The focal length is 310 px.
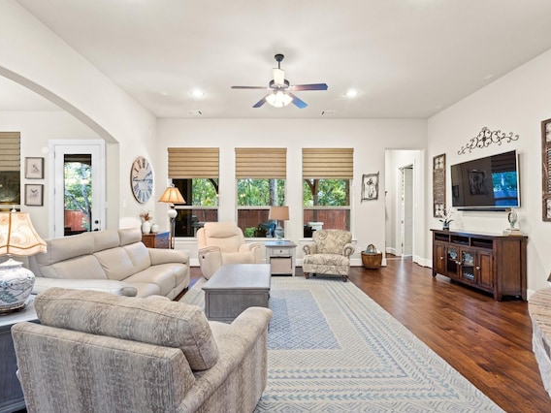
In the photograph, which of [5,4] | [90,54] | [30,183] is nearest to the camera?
[5,4]

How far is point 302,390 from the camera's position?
203 centimetres

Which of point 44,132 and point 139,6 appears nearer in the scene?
point 139,6

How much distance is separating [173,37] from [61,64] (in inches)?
49.7

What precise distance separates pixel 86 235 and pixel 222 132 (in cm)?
367

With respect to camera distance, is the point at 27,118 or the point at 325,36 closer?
the point at 325,36

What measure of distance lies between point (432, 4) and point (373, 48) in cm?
84

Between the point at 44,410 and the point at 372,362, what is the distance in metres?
2.09

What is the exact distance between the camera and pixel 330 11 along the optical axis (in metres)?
2.86

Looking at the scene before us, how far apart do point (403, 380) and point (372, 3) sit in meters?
3.09

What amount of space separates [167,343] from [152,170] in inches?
213

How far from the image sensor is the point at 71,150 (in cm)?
537

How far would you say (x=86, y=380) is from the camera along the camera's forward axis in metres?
1.13

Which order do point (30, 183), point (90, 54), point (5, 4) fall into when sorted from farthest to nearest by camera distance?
point (30, 183)
point (90, 54)
point (5, 4)

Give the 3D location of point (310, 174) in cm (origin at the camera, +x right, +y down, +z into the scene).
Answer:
(72, -67, 636)

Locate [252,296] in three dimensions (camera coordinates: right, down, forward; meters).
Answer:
(-0.22, 0.88, 3.02)

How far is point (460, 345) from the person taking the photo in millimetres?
2688

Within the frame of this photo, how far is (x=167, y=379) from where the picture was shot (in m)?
1.02

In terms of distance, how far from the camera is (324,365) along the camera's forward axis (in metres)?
2.34

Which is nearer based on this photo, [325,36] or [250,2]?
[250,2]

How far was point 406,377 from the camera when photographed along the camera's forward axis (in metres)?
2.19

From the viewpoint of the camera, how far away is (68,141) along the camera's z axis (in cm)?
537

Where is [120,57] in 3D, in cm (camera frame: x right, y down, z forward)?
(-190, -182, 376)
